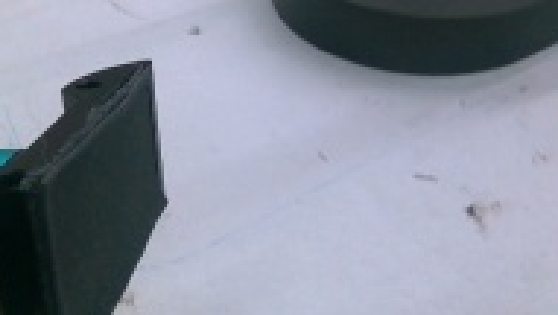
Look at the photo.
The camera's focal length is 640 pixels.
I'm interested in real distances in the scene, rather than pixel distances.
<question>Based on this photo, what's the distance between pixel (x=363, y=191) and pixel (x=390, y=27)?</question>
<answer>0.074 m</answer>
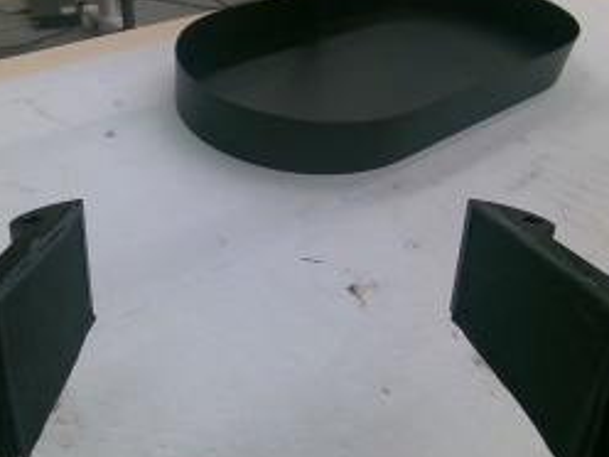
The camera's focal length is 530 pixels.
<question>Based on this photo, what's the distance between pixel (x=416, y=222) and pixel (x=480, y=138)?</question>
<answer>0.092 m</answer>
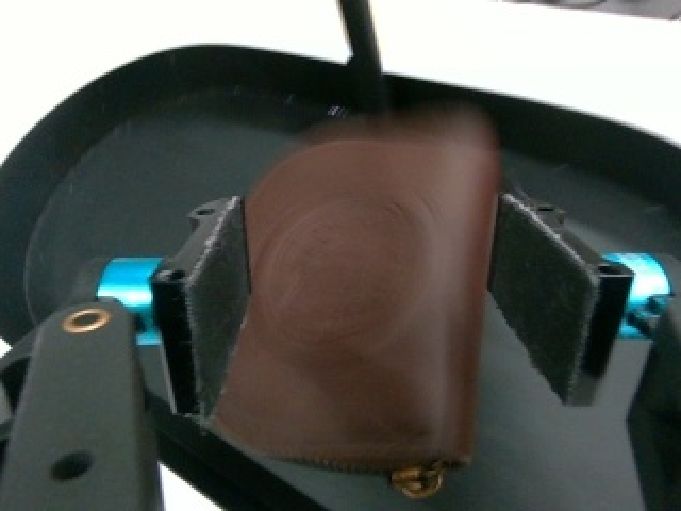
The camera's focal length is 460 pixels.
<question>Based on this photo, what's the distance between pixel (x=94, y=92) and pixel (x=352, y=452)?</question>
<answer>0.213 m</answer>
